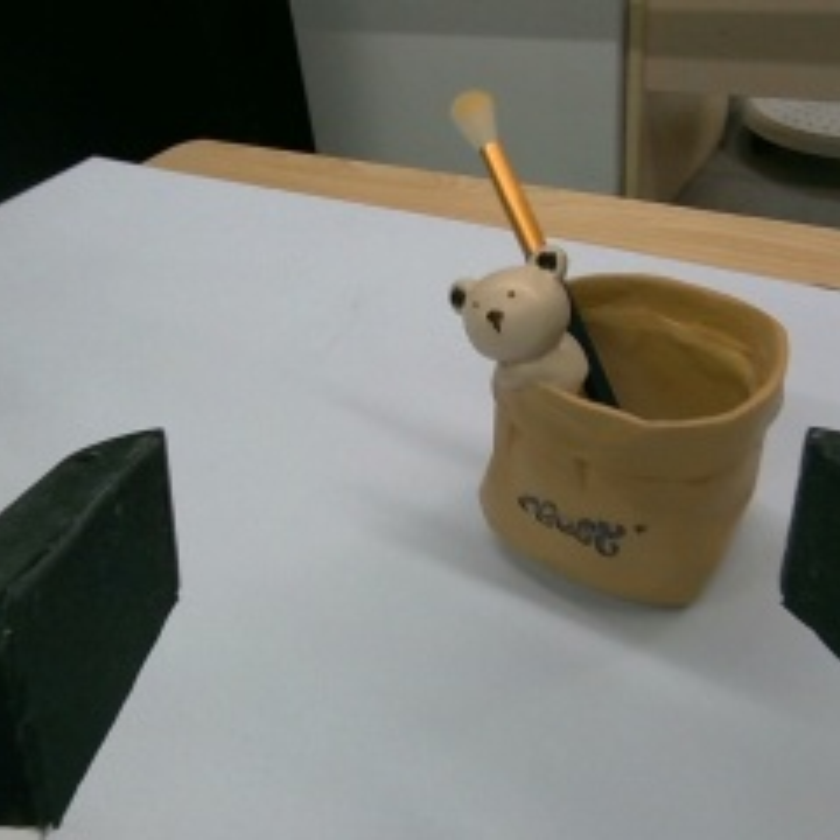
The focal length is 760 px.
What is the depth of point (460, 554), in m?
0.257
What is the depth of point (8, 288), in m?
0.464
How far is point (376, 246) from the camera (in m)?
0.433
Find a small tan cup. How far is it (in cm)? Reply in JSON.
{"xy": [617, 488], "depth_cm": 20.0}
